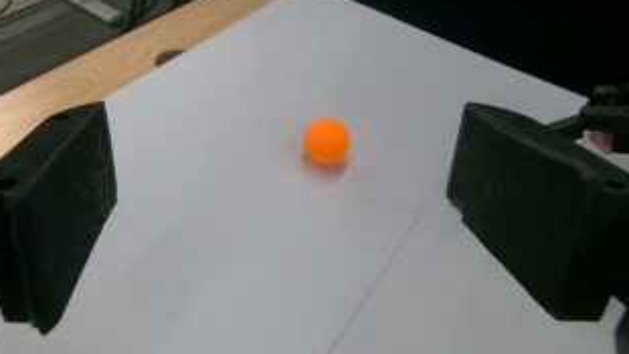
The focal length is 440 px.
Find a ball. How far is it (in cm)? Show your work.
Position in the image: (326, 140)
Opposite edges: (326, 118), (326, 164)
Apparent size = 164 - 118 = 46 px
Physical size ≈ 3.9 cm
Depth = focal length · physical size / apparent size = 440 · 3.9 / 46 = 37.3 cm
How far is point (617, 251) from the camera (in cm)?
7.1
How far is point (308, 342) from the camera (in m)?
0.28
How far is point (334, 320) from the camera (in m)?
0.30
